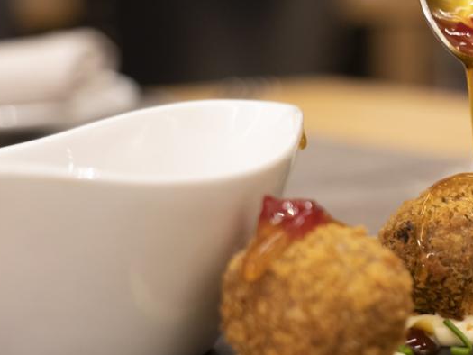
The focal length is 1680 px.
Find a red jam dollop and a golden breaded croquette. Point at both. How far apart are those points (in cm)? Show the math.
Red jam dollop: at (280, 231), depth ≈ 38.5 cm
Golden breaded croquette: at (318, 306), depth ≈ 37.2 cm
Offset in the image plane ≈ 1.9 cm
Depth offset = 38.5 − 37.2 = 1.3 cm
Straight-line distance = √(offset in the image plane² + depth offset²) = √(1.9² + 1.3²) = 2.3 cm
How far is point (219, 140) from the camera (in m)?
0.429
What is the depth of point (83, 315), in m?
0.378
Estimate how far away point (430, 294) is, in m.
0.421
